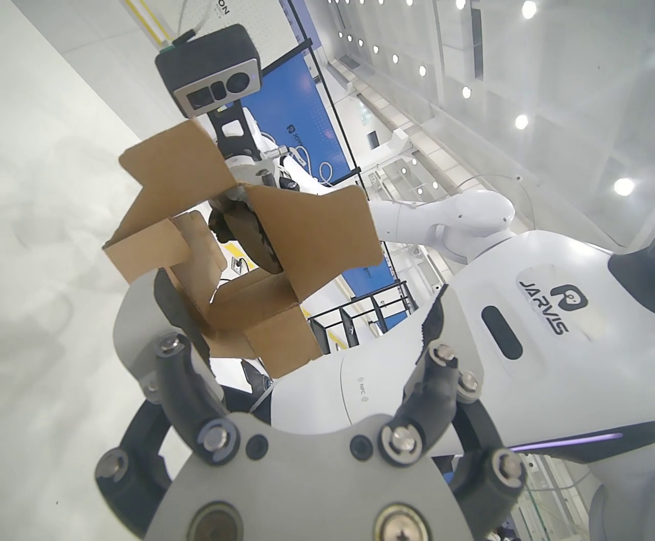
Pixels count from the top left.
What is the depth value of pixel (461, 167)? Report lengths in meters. 4.670
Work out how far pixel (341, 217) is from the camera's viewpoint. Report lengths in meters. 0.107
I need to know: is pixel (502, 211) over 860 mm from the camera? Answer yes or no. no
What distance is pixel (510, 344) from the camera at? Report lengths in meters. 0.280
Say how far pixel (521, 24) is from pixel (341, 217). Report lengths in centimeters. 478.5
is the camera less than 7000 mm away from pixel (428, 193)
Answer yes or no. yes
